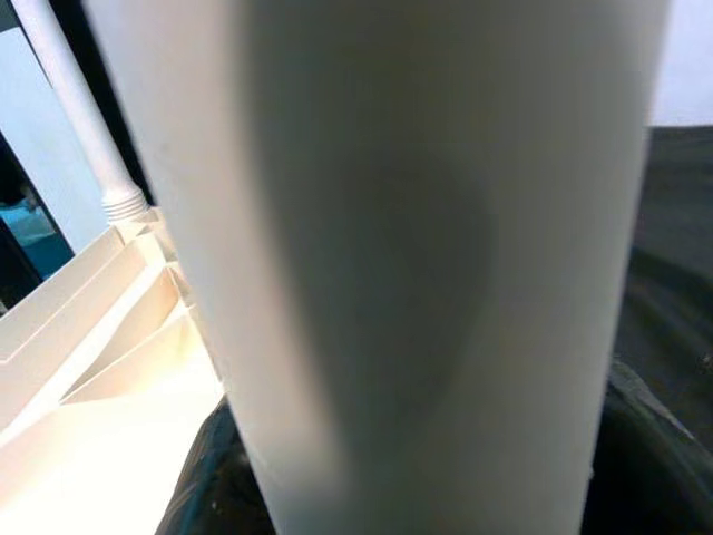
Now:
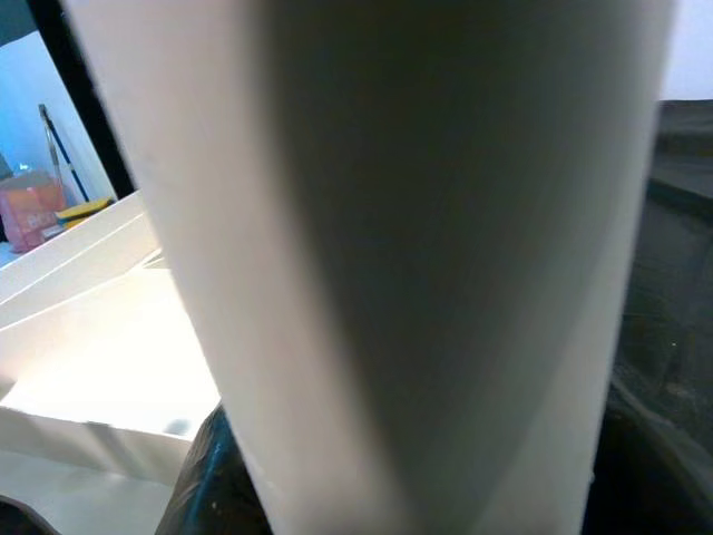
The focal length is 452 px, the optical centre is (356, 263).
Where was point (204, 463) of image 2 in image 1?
on the gripper
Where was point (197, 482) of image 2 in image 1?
on the gripper
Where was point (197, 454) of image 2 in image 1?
on the gripper
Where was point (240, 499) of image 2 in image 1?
on the gripper
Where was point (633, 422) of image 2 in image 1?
on the gripper
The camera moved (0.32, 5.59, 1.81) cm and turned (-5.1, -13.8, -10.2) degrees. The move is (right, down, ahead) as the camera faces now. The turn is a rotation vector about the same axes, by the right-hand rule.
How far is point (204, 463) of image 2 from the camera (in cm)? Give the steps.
Match in image 1: it moves with the camera, so can't triangulate
Depth by eye ≈ 6.5 cm
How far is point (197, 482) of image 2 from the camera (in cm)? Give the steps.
Match in image 1: it moves with the camera, so can't triangulate
Depth by eye ≈ 6.2 cm
